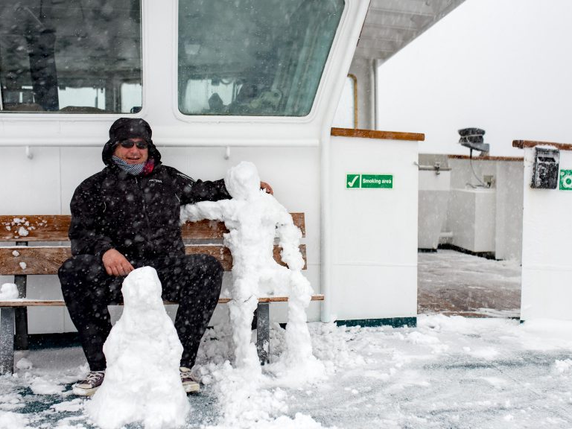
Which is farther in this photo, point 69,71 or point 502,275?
point 502,275

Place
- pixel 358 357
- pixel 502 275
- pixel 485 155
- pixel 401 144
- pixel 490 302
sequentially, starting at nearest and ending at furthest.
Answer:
pixel 358 357
pixel 401 144
pixel 490 302
pixel 502 275
pixel 485 155

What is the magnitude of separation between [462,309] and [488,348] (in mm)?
1230

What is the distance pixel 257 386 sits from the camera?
3.24 m

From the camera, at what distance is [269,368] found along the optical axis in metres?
3.58

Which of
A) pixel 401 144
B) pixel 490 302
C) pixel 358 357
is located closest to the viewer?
pixel 358 357

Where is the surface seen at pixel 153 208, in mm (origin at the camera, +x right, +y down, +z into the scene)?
(-793, -34, 3526)

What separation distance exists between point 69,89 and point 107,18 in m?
0.55

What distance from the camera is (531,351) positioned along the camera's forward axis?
396cm

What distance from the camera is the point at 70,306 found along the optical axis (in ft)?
10.7

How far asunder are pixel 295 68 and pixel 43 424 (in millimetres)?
2744

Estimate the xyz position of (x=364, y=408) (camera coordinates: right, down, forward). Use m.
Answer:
(0.41, 1.02, 3.00)

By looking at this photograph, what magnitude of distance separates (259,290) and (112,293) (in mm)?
864

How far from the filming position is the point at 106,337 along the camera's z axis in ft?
10.8

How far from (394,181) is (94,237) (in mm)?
2282

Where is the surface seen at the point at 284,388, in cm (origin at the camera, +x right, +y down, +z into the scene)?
(-1, 99, 328)

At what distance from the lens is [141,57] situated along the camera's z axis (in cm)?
401

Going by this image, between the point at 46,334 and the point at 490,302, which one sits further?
the point at 490,302

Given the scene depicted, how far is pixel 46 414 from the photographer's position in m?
2.98

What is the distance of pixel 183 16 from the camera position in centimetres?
395

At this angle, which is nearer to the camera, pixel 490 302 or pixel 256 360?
pixel 256 360

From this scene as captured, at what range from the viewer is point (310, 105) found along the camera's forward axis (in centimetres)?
430

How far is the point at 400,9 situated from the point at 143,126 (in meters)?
4.29
